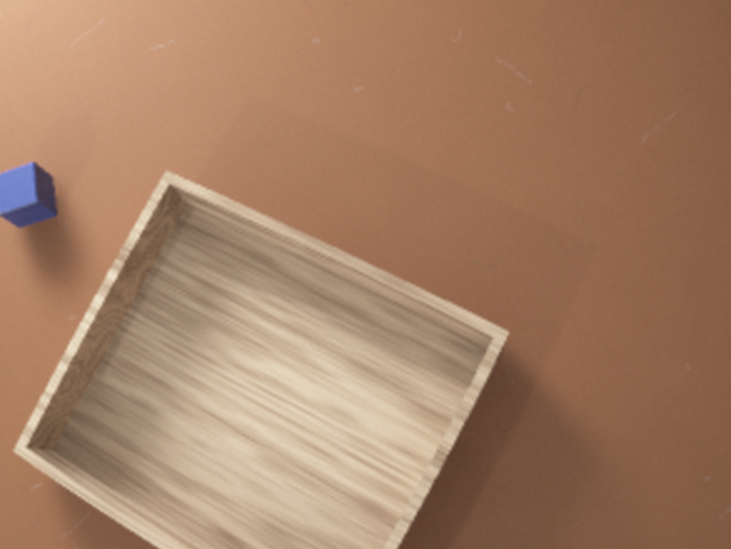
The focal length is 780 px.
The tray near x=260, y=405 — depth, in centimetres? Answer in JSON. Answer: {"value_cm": 42.1}
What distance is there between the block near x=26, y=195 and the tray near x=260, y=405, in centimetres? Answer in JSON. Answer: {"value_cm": 19.2}
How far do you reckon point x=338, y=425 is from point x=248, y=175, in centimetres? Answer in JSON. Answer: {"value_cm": 15.8}
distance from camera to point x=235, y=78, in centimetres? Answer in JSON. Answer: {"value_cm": 47.8}
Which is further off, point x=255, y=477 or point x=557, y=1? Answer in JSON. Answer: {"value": "point x=557, y=1"}
